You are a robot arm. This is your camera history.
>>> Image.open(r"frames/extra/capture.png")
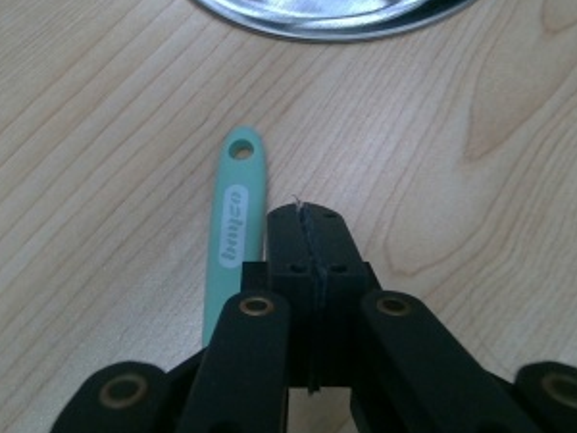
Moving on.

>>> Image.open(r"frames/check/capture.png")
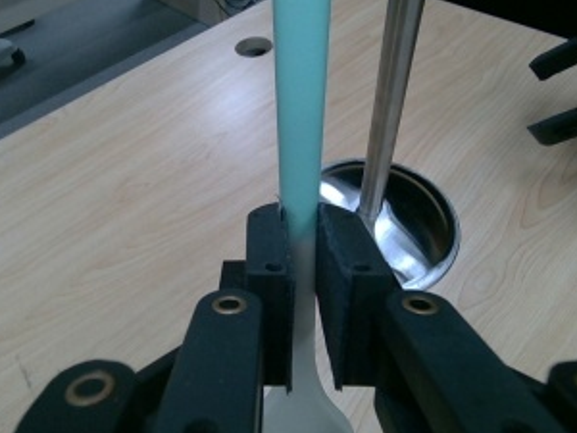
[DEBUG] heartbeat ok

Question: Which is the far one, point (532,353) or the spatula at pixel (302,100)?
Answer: Point (532,353).

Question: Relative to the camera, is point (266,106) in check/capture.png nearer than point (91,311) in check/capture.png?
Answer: No.

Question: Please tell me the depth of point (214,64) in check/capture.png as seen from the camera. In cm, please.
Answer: Around 52.3 cm.

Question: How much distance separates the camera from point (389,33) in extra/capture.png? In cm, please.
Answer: Around 14.5 cm.

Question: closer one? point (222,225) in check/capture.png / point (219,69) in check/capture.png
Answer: Point (222,225) in check/capture.png.

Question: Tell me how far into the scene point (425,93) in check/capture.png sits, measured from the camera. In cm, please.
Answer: Around 46.8 cm.

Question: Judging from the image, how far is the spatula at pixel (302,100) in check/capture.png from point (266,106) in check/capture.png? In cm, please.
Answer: Around 39.7 cm.

